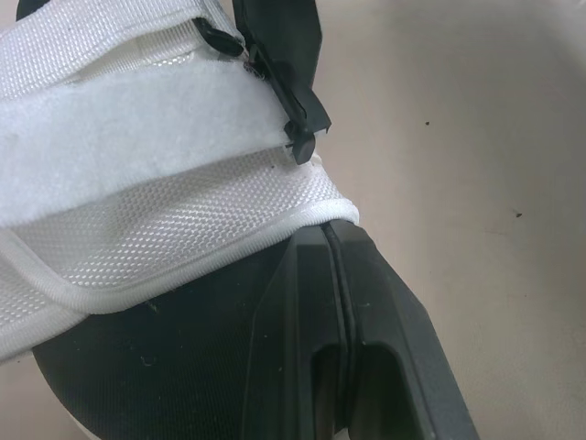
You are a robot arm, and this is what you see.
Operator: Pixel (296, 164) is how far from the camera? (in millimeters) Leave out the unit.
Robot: 93
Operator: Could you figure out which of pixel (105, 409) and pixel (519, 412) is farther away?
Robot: pixel (519, 412)
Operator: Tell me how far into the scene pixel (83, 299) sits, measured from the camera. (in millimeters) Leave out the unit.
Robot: 87
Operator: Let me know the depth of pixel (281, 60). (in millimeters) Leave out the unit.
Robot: 84
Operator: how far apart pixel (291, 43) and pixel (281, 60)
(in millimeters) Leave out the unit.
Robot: 5
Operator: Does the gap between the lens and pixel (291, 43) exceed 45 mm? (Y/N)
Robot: Y
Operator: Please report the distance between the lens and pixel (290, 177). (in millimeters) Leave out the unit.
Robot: 92
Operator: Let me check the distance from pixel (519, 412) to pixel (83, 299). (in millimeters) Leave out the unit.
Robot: 139
